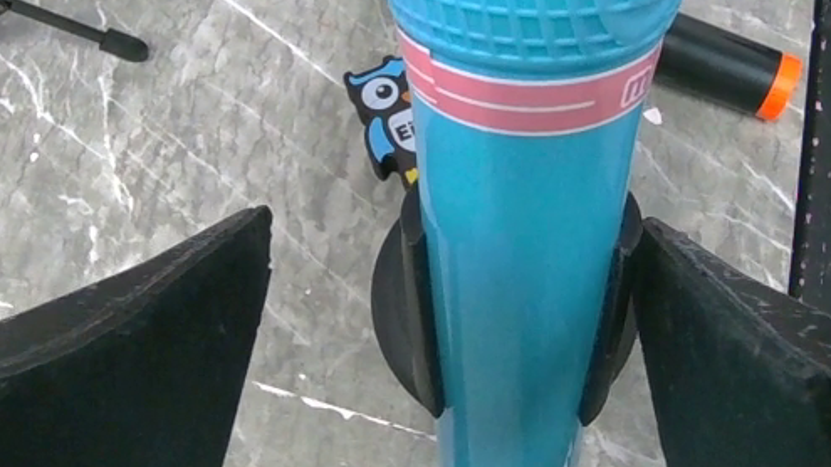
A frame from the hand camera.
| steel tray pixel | steel tray not visible |
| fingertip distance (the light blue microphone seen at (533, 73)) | 6.9 cm |
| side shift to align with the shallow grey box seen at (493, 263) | not in frame |
